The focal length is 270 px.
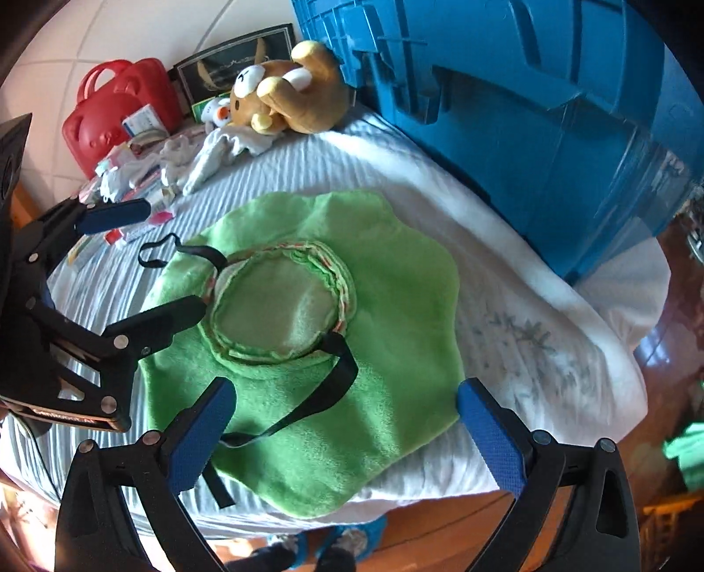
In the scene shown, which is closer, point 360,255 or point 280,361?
point 280,361

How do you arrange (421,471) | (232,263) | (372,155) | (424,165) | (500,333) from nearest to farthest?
(421,471), (500,333), (232,263), (424,165), (372,155)

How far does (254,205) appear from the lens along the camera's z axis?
195 mm

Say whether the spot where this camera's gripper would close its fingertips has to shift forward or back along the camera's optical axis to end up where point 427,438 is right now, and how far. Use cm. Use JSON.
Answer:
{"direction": "back", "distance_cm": 3.0}

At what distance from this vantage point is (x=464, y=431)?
10.8cm

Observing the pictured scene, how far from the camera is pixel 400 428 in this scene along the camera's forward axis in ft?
0.33

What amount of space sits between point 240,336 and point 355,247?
81 mm

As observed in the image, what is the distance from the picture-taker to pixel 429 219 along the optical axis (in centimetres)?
18.0

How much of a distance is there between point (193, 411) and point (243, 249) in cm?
11.6

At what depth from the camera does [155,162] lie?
0.26m

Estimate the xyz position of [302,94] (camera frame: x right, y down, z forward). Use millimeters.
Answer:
(-43, -203, 211)

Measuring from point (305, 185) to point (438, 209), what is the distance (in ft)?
0.38

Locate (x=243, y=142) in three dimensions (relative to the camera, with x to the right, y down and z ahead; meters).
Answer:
(-0.111, -0.171, 0.245)

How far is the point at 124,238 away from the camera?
0.740 ft

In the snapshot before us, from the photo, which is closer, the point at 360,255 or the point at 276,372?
the point at 276,372

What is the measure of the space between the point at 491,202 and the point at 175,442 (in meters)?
0.20

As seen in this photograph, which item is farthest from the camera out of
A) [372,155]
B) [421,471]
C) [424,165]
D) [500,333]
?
[372,155]

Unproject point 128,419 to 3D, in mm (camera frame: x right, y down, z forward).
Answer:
(-77, 43, 66)

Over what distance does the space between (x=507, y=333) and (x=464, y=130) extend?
0.418 feet

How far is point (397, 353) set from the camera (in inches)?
4.64

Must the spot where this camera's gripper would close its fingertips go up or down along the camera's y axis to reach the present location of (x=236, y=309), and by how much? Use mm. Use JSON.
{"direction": "up", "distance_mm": 31}

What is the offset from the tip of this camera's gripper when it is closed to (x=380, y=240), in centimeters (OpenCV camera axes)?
(1.9, -7.2, 2.9)

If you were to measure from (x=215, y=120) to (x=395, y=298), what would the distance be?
0.46m

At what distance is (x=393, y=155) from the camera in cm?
20.4

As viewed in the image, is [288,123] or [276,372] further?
[288,123]

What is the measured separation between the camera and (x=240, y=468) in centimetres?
10.3

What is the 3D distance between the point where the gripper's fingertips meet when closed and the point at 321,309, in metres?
0.04
